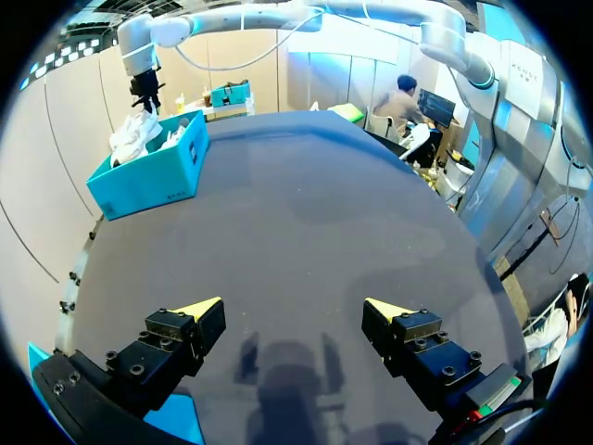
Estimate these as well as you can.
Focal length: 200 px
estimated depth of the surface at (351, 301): 0.264 meters
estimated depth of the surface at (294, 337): 0.229 meters
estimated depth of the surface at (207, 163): 0.533 meters
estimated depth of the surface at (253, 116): 0.869 meters
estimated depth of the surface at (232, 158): 0.544 meters
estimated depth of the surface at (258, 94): 1.879 meters
